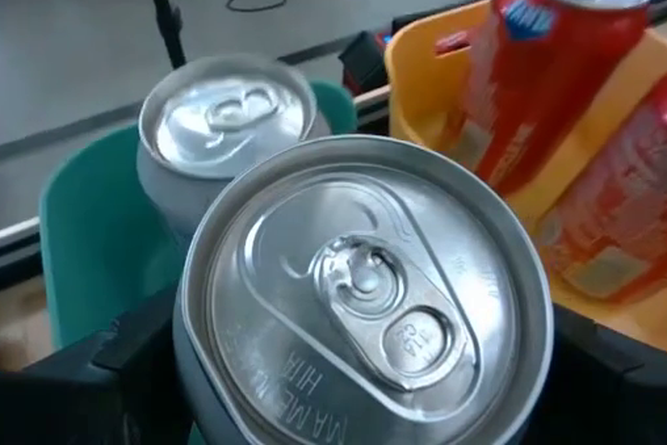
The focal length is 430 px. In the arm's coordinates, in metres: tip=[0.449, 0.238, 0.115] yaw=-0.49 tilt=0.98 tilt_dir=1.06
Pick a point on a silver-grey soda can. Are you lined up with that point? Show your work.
Silver-grey soda can: pixel (364, 288)
Going straight down, the gripper lands at: (341, 287)
Offset right in the picture ≈ 0.000 m
Offset up in the picture ≈ -0.017 m
Picture right, in the arm's axes = (cos(yaw), sin(yaw)) = (cos(-0.49), sin(-0.49)) = (0.882, -0.471)
Picture up, in the arm's axes = (-sin(yaw), cos(yaw)) = (0.471, 0.882)
Move = offset right × picture right + offset up × picture up = 0.000 × (0.882, -0.471) + (-0.017) × (0.471, 0.882) = (-0.008, -0.015) m
New position = tip + move = (0.449, 0.238) + (-0.008, -0.015) = (0.441, 0.223) m
Distance to move = √((-0.008)² + (-0.015)²) = 0.017 m
Lined up (within 0.02 m)? 0.017 < 0.02, so yes
